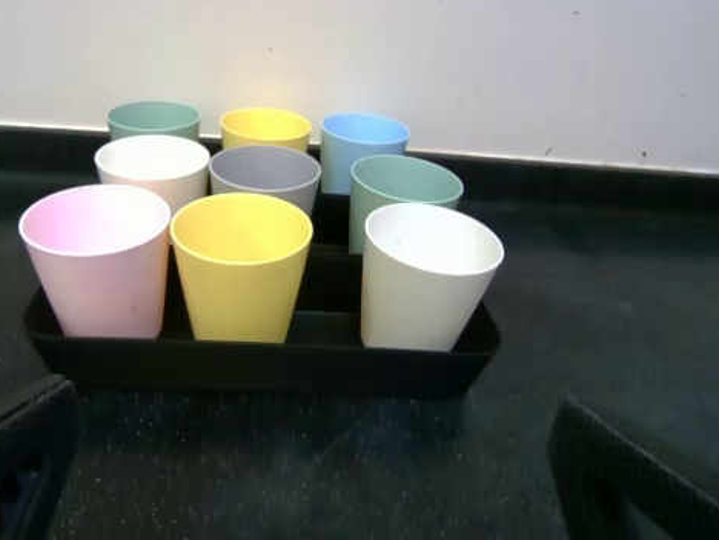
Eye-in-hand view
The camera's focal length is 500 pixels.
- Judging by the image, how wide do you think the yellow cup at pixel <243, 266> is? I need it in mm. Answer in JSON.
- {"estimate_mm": 64}
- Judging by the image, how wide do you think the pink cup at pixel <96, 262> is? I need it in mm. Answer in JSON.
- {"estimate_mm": 66}
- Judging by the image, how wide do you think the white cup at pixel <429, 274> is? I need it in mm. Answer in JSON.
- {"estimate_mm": 65}
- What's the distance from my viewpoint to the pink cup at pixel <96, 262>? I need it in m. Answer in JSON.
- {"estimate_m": 0.235}
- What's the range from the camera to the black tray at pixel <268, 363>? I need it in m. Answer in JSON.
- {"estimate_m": 0.266}
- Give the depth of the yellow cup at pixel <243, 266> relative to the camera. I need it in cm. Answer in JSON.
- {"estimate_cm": 23.5}
